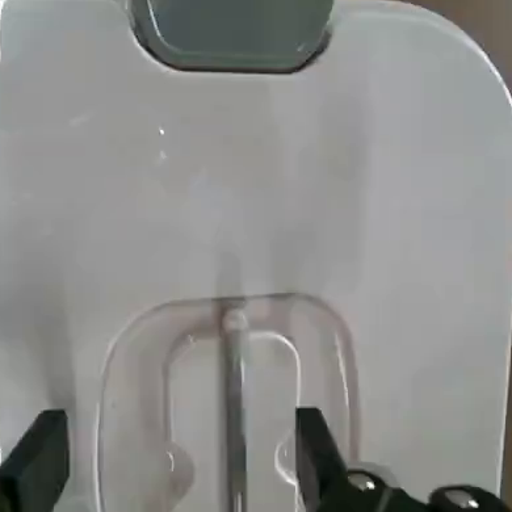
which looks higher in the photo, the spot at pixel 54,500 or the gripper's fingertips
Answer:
the gripper's fingertips
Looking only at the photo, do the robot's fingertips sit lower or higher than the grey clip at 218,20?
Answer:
lower
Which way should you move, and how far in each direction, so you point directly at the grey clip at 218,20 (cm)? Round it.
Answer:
1 cm to the right / 12 cm up
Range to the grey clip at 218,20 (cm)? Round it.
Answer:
16 cm
